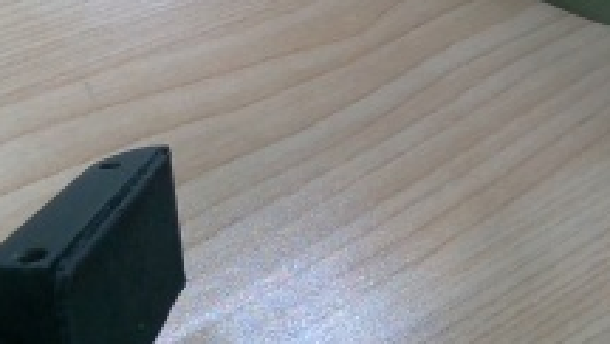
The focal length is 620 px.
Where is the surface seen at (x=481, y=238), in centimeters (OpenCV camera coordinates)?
(4.2, 1.6, 14.1)

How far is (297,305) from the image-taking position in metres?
0.130

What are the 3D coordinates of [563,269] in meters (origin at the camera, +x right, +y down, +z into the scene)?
(0.060, 0.023, 0.137)

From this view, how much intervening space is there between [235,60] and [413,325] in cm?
8.6

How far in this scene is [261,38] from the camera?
0.176 m

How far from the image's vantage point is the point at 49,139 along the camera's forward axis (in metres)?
0.152

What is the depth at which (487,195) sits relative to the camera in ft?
0.486

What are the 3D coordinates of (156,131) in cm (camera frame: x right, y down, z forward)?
(-3.6, -1.0, 15.5)

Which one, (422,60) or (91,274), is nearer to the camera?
(91,274)

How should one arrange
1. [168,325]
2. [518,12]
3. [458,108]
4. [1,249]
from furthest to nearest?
[518,12]
[458,108]
[168,325]
[1,249]

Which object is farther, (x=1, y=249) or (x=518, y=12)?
(x=518, y=12)

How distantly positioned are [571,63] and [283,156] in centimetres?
9.2

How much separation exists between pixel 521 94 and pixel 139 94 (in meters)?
0.102

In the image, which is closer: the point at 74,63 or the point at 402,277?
the point at 402,277

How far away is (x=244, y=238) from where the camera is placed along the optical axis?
0.456 ft

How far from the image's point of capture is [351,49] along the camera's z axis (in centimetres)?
17.5

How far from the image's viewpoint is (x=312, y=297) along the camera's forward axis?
0.431 ft

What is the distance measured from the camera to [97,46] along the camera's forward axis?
0.170m

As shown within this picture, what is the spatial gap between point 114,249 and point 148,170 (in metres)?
0.017

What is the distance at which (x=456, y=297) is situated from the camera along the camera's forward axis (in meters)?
0.132

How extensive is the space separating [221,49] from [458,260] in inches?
3.39

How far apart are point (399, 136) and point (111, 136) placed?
0.071 meters

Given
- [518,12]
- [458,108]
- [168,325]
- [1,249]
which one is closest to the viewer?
[1,249]
